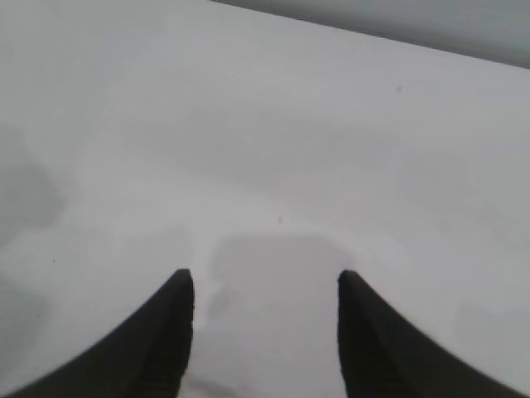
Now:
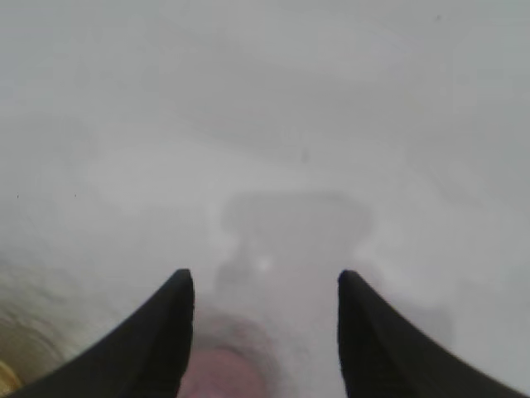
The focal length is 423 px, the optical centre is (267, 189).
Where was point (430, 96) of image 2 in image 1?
[392, 162]
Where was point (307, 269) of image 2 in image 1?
[282, 332]
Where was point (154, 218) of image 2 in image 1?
[130, 284]
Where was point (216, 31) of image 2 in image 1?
[193, 103]
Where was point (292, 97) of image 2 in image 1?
[265, 163]
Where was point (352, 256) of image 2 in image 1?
[325, 318]
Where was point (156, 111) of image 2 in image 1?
[135, 178]
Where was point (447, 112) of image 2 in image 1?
[409, 176]
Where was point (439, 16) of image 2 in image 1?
[397, 89]
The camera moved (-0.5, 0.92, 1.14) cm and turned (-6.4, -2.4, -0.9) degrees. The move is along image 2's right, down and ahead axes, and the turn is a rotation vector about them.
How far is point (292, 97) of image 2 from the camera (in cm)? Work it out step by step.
Same point in image 1: (265, 163)
Lens distortion: small
With the camera's turn undone = (265, 163) rotated by (6.4, 2.4, 0.9) degrees = (284, 115)
Shift in y = 115 - 97 = 18 px
Pixels from centre = 115 - 189 = -74 px
Depth = (focal length * move down - pixels from centre * move ahead) / shift = (423 * 0.92 - (-74) * 1.14) / 18 = (389.16 - (-84.36)) / 18 = 473.52 / 18 = 26.3 cm
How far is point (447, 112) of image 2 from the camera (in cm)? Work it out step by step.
Same point in image 1: (409, 176)
Lens distortion: small
With the camera's turn undone = (409, 176) rotated by (6.4, 2.4, 0.9) degrees = (431, 130)
Shift in y = 130 - 112 = 18 px
Pixels from centre = 130 - 189 = -59 px
Depth = (focal length * move down - pixels from centre * move ahead) / shift = (423 * 0.92 - (-59) * 1.14) / 18 = (389.16 - (-67.26)) / 18 = 456.42 / 18 = 25.4 cm
